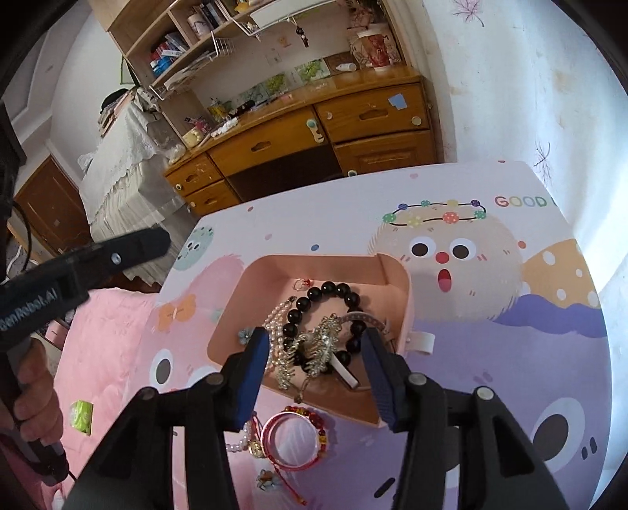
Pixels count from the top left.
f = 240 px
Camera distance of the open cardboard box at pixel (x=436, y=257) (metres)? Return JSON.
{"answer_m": null}
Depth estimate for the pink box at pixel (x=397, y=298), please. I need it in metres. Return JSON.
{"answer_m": 0.215}
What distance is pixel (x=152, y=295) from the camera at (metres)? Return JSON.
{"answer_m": 0.682}
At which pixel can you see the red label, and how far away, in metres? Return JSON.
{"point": null, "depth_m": null}
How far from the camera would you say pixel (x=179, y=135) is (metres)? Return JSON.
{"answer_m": 1.014}
